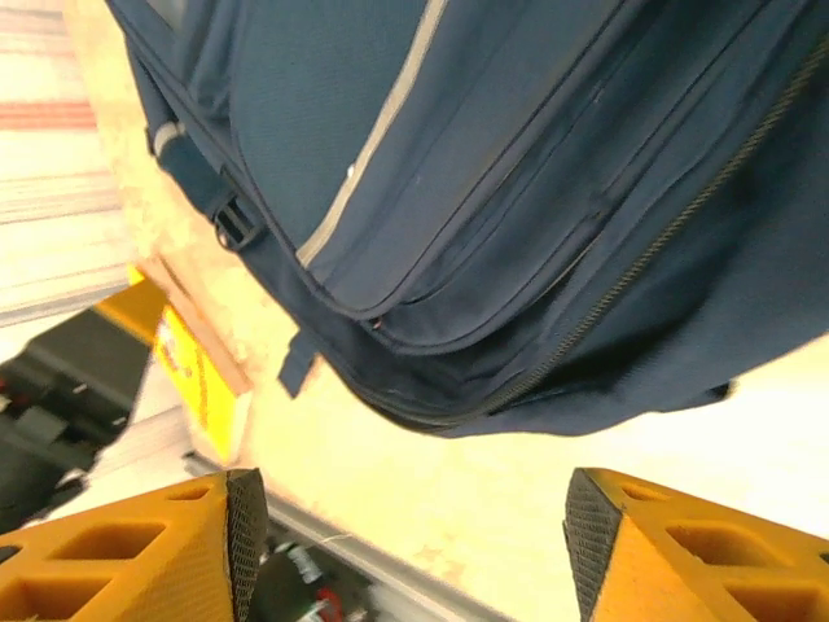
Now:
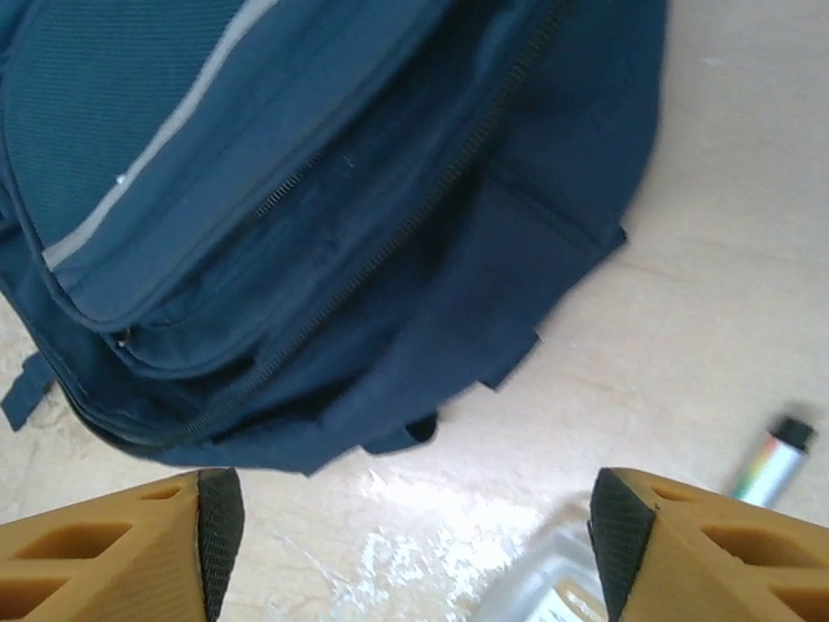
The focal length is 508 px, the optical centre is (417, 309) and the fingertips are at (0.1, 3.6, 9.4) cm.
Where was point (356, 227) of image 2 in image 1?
[625, 172]
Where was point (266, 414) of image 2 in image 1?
[542, 384]
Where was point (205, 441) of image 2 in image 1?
[480, 415]
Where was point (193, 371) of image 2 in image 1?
[452, 345]
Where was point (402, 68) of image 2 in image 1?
out of view
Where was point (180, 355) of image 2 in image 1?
[435, 331]
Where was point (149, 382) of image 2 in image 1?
[408, 358]
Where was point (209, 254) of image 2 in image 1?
[457, 233]
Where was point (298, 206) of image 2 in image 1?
[539, 158]
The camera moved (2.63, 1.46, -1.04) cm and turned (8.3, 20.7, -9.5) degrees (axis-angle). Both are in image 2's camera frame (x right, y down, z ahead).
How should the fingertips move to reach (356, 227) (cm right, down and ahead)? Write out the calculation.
Match in image 1: (625, 172)
Lens distortion: small
Without the rotation = (625, 172) rotated by (-8.3, -20.7, 9.5) degrees = (441, 274)
Disparity in x = 441 - 356 = 85 px
Pixels from centre = 441 - 417 = 24 px
Depth = (focal length * move right - pixels from centre * move ahead) / disparity = (508 * 2.63 - 24 * (-1.04)) / 85 = (1336.04 - (-24.96)) / 85 = 1361 / 85 = 16.0 cm
Right of the camera = (x - centre x) * depth / focal length = (356 - 417) * 16.0 / 508 = -1.9 cm
Down from the camera = (y - centre y) * depth / focal length = (227 - 309) * 16.0 / 508 = -2.6 cm
From the fingertips = (right, down, depth) - fingertips = (-1.9, -2.6, 16.0) - (0.1, 3.6, 9.4) = (-2.0, -6.2, 6.6) cm
Between the fingers? no
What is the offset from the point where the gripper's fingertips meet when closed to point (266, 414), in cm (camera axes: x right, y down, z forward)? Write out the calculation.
Match in image 1: (542, 384)
Lens distortion: small
Without the rotation = (542, 384) rotated by (-8.3, -20.7, 9.5) degrees = (337, 465)
Disparity in x = 337 - 266 = 71 px
Pixels from centre = 337 - 417 = -80 px
Depth = (focal length * move right - pixels from centre * move ahead) / disparity = (508 * 2.63 - (-80) * (-1.04)) / 71 = (1336.04 - 83.2) / 71 = 1252.84 / 71 = 17.6 cm
Right of the camera = (x - centre x) * depth / focal length = (266 - 417) * 17.6 / 508 = -5.2 cm
Down from the camera = (y - centre y) * depth / focal length = (414 - 309) * 17.6 / 508 = 3.6 cm
From the fingertips = (right, down, depth) - fingertips = (-5.2, 3.6, 17.6) - (0.1, 3.6, 9.4) = (-5.3, 0.0, 8.2) cm
Between the fingers? no
